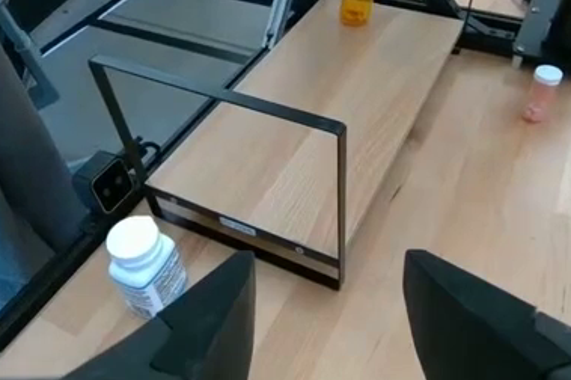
Q: is the orange white-capped bottle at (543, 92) left or right of the white round bottle cap at (134, 232) in this picture?
A: Right.
Q: Is the white round bottle cap at (134, 232) too big across to fit between gripper fingers set to 2 cm?
A: Yes.
Q: Judging by the image, which way, down or up, should the white round bottle cap at (134, 232) go to reach the orange white-capped bottle?
A: Up.
